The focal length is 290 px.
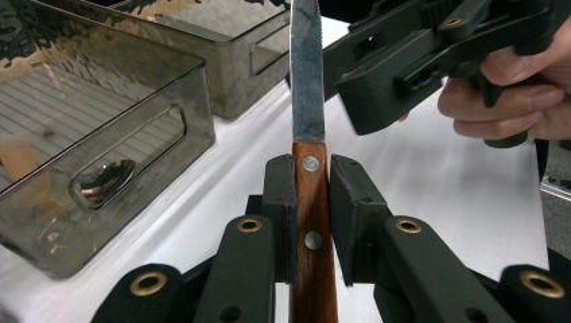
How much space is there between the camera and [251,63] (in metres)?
0.26

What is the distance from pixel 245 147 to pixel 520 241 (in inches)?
8.72

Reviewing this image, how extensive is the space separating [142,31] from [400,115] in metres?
0.24

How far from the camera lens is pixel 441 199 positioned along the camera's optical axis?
0.756 feet

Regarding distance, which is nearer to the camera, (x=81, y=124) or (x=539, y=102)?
(x=539, y=102)

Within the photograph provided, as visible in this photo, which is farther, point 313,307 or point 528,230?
point 528,230

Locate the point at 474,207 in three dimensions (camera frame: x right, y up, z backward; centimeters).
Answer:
(14.8, -3.6, -22.7)

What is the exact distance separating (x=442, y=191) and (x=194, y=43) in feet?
0.76

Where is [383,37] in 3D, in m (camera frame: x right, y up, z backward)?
(0.054, 0.069, -0.160)

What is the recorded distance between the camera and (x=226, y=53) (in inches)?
9.00

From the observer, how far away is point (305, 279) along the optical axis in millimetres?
85

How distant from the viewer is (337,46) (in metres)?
0.15

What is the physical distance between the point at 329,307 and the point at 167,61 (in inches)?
8.52

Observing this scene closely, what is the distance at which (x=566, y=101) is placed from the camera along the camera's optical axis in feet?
0.58

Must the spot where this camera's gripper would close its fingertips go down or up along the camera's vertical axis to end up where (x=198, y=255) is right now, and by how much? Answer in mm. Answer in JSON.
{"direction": "down", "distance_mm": 53}

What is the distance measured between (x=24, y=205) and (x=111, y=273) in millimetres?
68

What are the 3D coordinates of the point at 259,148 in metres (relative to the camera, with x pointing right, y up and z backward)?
(-0.023, 0.011, -0.258)

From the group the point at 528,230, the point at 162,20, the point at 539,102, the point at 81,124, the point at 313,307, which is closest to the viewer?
the point at 313,307

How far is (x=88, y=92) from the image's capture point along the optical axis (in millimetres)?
299

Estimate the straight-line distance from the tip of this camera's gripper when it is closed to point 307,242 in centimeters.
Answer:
3.0

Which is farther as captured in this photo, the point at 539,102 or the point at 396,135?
the point at 396,135

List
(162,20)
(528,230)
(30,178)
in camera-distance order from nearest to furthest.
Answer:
1. (30,178)
2. (528,230)
3. (162,20)

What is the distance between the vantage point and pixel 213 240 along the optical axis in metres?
0.20

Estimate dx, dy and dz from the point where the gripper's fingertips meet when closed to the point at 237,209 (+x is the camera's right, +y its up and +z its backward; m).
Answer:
(-0.045, -0.027, -0.101)

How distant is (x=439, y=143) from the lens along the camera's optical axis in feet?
0.90

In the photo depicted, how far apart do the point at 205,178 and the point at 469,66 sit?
7.36 inches

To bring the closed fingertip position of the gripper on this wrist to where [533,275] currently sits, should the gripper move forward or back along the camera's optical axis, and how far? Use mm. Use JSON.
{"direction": "back", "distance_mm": 59}
